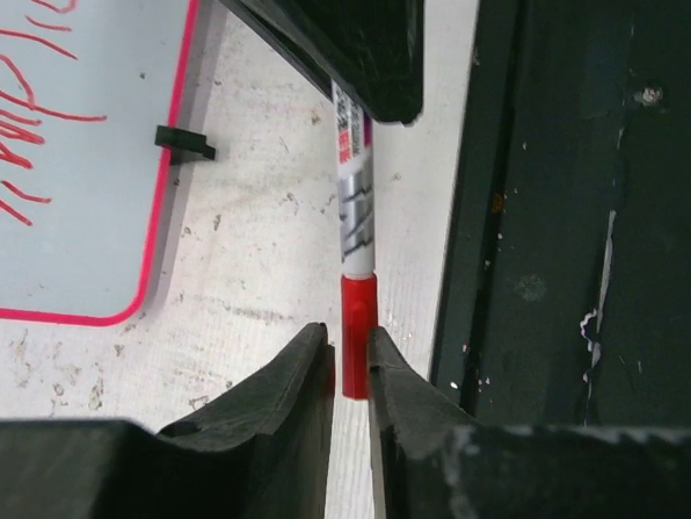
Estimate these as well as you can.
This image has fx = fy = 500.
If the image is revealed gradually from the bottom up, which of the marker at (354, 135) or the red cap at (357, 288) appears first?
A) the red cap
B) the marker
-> A) the red cap
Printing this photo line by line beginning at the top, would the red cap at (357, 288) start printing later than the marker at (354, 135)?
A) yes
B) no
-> A) yes
